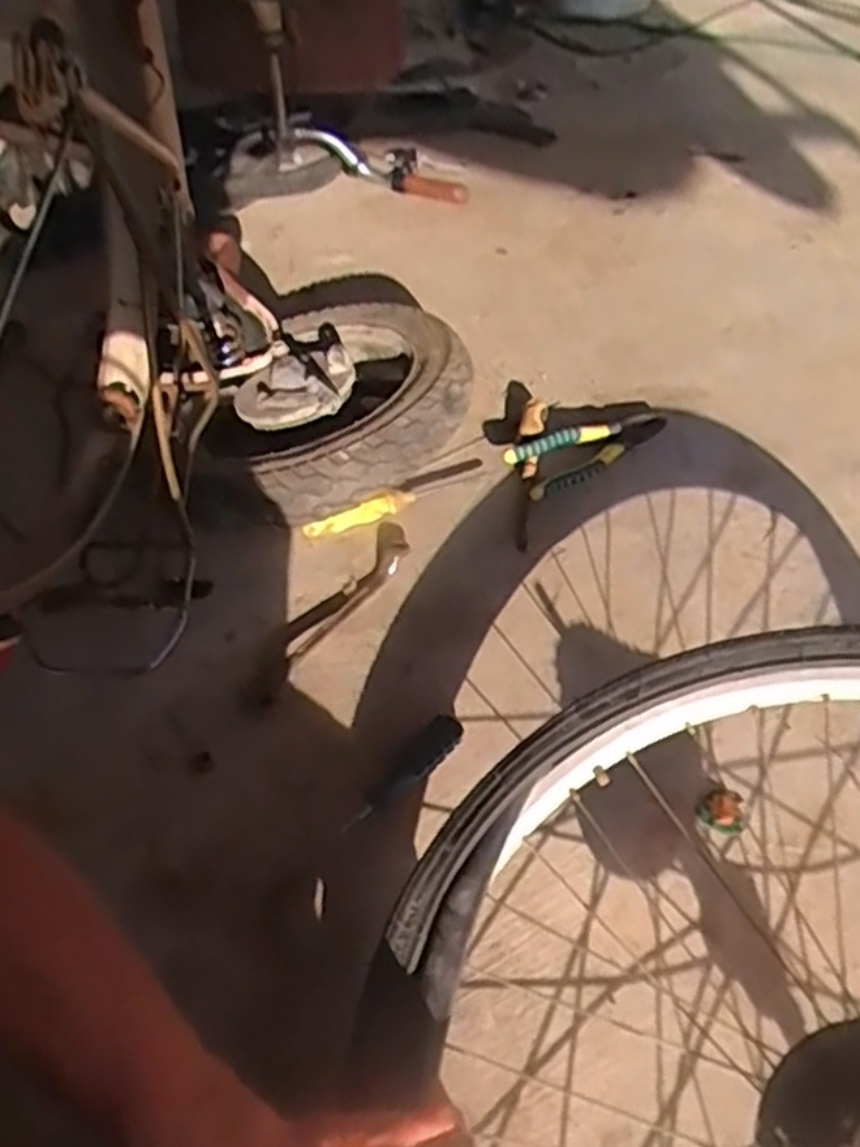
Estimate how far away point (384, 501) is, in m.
0.94
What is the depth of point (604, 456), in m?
0.97
